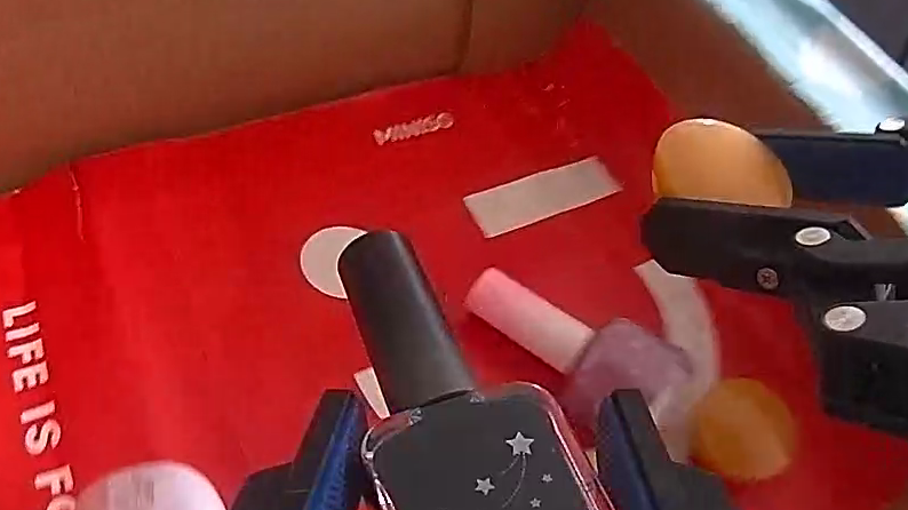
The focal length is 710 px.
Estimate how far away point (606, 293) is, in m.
0.263
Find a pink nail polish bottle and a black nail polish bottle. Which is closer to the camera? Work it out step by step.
Pink nail polish bottle: pixel (607, 359), depth ≈ 22.0 cm
Black nail polish bottle: pixel (493, 509), depth ≈ 10.2 cm
Depths: 10.2 < 22.0
Closer to the camera: black nail polish bottle
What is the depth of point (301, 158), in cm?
27.2
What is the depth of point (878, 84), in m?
0.413
